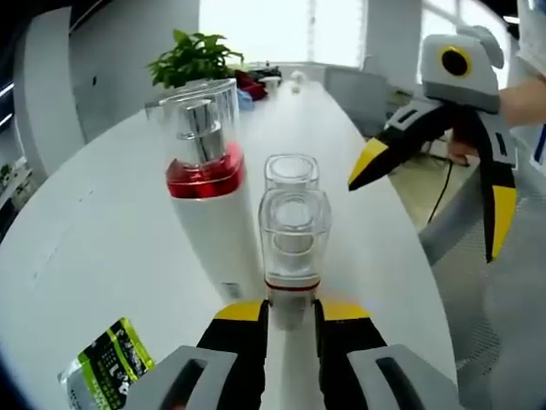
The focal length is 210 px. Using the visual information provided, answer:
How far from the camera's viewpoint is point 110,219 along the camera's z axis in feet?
0.851

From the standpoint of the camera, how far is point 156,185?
32.2 cm

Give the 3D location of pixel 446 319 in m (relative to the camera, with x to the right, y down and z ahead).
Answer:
(0.174, 0.115, 0.129)

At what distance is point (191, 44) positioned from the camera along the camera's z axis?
2.027 ft

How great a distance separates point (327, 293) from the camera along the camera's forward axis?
173 millimetres

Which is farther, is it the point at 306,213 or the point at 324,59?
the point at 324,59

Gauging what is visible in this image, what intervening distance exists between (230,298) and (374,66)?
232.0cm

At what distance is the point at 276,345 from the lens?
138 millimetres

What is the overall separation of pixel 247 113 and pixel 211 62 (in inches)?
13.49

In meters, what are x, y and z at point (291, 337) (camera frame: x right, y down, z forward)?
(0.014, 0.108, 0.143)

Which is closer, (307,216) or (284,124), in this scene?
(307,216)

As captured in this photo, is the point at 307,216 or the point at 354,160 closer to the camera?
the point at 307,216

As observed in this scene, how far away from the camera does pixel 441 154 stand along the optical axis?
1940mm

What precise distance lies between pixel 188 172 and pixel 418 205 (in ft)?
5.692

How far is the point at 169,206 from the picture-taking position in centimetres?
27.7

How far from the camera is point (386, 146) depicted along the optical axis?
14.4 cm

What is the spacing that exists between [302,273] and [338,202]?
0.666 feet

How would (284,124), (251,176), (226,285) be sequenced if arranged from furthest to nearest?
(284,124)
(251,176)
(226,285)

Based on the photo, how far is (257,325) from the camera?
79mm

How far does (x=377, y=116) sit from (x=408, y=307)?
1.412m

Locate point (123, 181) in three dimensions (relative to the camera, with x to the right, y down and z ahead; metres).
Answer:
(-0.310, -0.050, 0.345)

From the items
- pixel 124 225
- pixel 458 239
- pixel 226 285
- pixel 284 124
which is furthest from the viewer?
pixel 284 124

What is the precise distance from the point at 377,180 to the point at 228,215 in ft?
0.956
